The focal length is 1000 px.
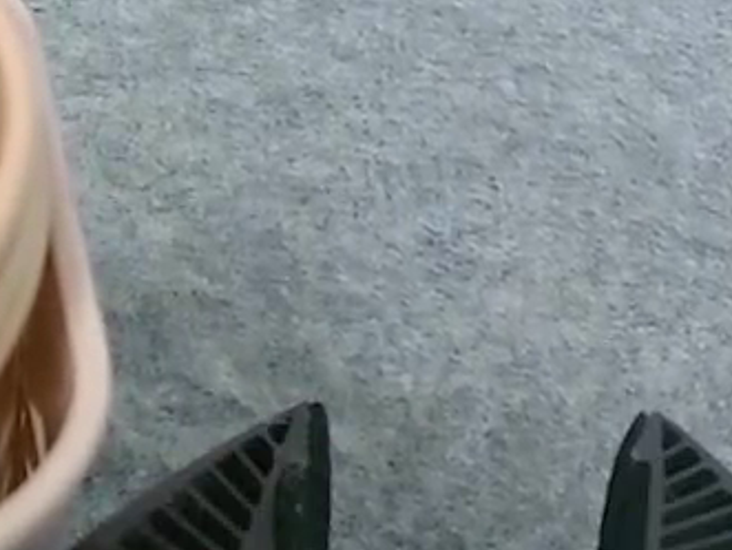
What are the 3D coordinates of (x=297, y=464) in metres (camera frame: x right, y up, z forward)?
(-0.008, -0.022, 0.118)

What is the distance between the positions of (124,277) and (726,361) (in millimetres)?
155

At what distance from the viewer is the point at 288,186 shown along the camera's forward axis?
26.5 cm

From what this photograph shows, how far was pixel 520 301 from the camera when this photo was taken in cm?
26.0

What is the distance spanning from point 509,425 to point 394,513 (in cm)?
3.8

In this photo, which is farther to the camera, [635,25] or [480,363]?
[635,25]

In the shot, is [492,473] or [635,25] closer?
[492,473]

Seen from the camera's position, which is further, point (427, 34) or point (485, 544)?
point (427, 34)

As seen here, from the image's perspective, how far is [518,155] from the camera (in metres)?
0.291

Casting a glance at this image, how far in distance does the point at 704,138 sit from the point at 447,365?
5.13 inches

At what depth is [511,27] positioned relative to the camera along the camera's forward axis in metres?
0.325

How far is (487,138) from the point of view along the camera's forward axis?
0.959 ft

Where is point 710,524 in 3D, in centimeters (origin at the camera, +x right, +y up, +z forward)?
(3.6, -2.6, 10.4)

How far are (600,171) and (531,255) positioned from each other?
4.4cm

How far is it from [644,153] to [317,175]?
0.105 meters

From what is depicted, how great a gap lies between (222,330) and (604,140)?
5.43 inches

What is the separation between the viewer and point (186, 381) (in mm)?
224

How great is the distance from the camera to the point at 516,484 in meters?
0.229

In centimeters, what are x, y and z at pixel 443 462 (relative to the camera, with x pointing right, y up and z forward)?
(1.7, -4.2, 22.7)

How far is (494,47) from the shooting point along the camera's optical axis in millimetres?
317

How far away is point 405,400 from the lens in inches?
9.22
